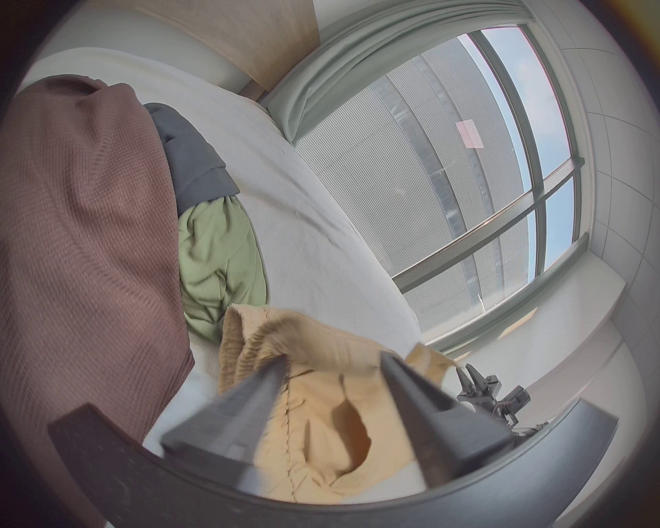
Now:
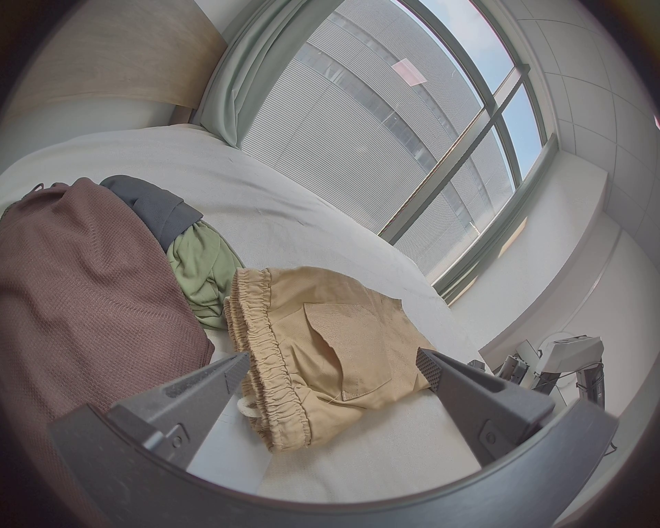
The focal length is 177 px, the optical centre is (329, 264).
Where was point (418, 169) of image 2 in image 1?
[446, 228]
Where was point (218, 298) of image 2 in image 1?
[221, 300]
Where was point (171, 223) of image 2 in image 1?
[201, 184]
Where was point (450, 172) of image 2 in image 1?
[480, 243]
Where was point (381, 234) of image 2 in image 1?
[394, 279]
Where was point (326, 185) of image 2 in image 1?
[360, 213]
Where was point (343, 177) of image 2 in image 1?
[379, 212]
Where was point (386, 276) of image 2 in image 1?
[391, 326]
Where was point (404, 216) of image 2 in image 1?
[421, 270]
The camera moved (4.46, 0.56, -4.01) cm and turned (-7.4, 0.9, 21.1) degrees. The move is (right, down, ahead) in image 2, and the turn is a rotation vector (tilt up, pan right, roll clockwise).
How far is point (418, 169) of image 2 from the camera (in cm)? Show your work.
Same point in image 1: (446, 228)
Lens distortion: too large to triangulate
Depth by eye: about 118.5 cm
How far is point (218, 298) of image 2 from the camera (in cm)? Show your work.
Same point in image 1: (221, 300)
Lens distortion: too large to triangulate
Depth by eye: about 16.8 cm
